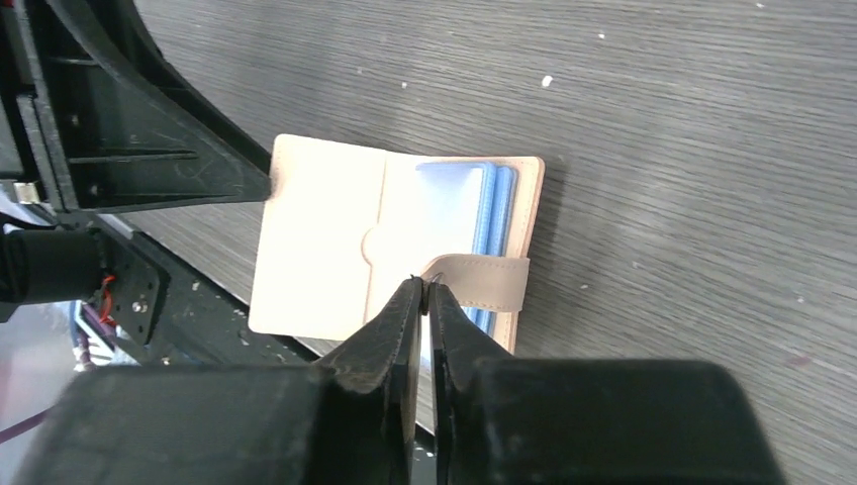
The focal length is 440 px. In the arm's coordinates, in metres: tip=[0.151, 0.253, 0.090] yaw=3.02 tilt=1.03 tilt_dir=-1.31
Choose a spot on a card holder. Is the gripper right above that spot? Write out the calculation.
Card holder: pixel (341, 252)
Going straight down, the gripper lands at: (421, 293)
Offset right in the picture ≈ -0.073 m
Offset up in the picture ≈ 0.015 m
Picture right, in the arm's axes = (cos(yaw), sin(yaw)) = (cos(3.02), sin(3.02)) = (-0.993, 0.121)
Picture up, in the arm's axes = (-sin(yaw), cos(yaw)) = (-0.121, -0.993)
Move = offset right · picture right + offset up · picture up = -0.073 · (-0.993, 0.121) + 0.015 · (-0.121, -0.993) = (0.071, -0.024) m
New position = tip + move = (0.151, 0.253) + (0.071, -0.024) = (0.222, 0.229) m
Length of the move = √(0.071² + (-0.024)²) = 0.075 m
Lined up (within 0.02 m)? 0.075 ≥ 0.02, so no
